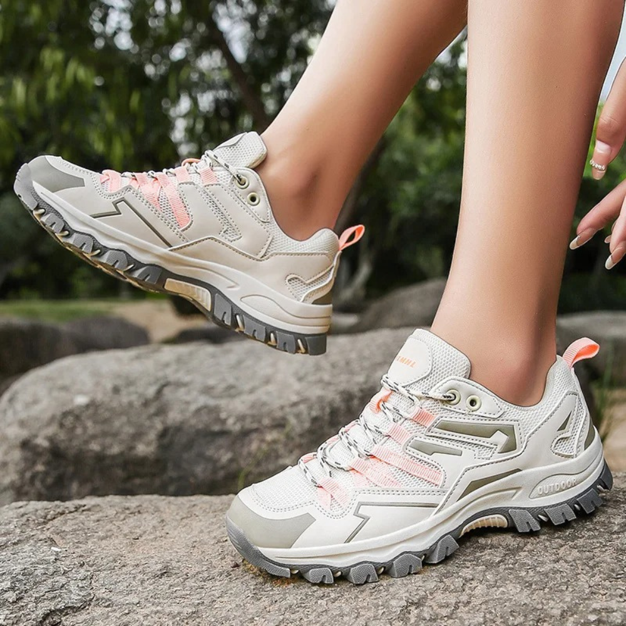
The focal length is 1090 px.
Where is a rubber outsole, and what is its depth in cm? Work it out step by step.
Location: (439, 547)
Edges: (251, 563), (601, 503)
Apparent size = sqrt((601 - 251)^2 + (563 - 503)^2) = 355 px
Actual size: about 24.5 cm
Depth = focal length * actual size / apparent size = 1090 * 24.5 / 355 = 75.2 cm
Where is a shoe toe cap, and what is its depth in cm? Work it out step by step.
Location: (267, 524)
Edges: (226, 513), (301, 534)
Apparent size = sqrt((301 - 226)^2 + (534 - 513)^2) = 78 px
Actual size: about 5.3 cm
Depth = focal length * actual size / apparent size = 1090 * 5.3 / 78 = 74.1 cm
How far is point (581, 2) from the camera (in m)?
0.75
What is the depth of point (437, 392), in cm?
75.6
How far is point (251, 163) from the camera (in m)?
0.88
